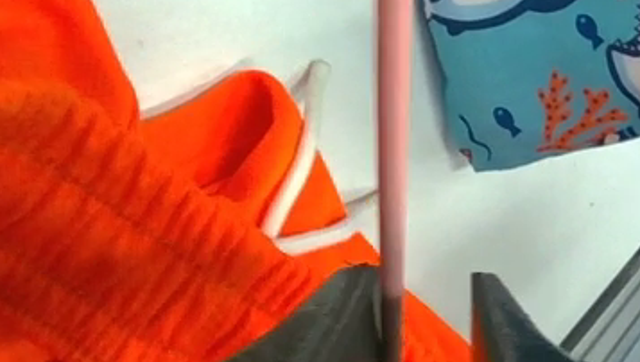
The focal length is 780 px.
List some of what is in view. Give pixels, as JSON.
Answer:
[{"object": "hanger", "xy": [395, 27]}]

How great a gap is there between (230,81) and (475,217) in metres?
0.188

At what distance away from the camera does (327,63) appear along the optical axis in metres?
0.294

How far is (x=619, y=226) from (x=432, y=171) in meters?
0.283

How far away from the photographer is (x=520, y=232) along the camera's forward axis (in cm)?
44.6

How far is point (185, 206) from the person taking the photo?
183mm

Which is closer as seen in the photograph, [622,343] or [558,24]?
[558,24]

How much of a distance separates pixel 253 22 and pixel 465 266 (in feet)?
0.622

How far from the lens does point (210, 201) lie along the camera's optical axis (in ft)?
0.619

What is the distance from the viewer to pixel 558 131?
1.063ft

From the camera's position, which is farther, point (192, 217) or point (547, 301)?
point (547, 301)

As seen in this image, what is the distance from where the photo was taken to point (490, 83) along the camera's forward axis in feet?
1.087

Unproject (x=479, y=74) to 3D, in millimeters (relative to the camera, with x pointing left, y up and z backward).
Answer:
(-70, 46, -332)

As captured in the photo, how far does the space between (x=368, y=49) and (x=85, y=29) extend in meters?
0.145

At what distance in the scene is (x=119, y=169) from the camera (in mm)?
171

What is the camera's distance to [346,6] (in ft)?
1.000

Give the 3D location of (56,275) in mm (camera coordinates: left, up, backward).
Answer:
(55, -20, -177)

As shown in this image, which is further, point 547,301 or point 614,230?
point 614,230
